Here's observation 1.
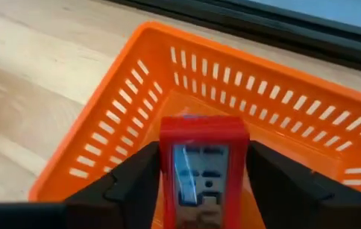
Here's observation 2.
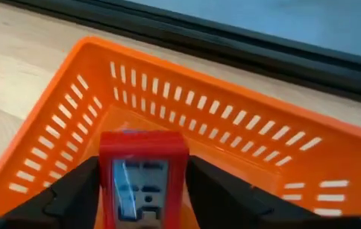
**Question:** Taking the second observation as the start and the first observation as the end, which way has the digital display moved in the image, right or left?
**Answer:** right

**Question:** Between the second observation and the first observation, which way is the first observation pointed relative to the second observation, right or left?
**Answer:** left

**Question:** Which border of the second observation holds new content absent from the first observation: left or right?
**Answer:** right

